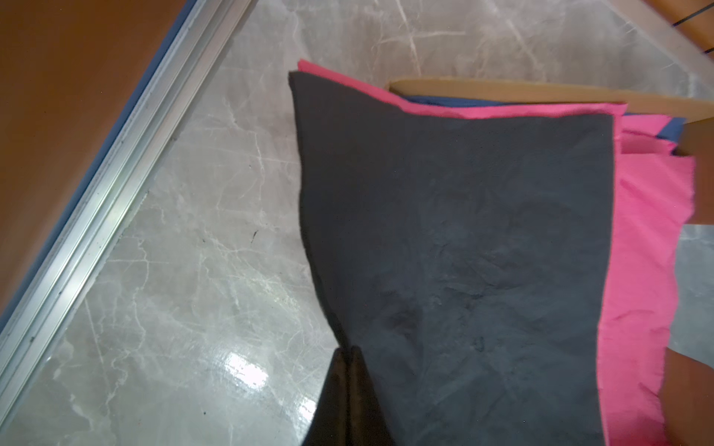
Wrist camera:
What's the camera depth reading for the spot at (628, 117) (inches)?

6 in

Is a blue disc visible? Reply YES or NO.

NO

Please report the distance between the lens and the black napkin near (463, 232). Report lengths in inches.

6 in

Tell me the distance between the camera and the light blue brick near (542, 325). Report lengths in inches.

no light blue brick visible

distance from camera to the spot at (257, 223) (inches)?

7 in

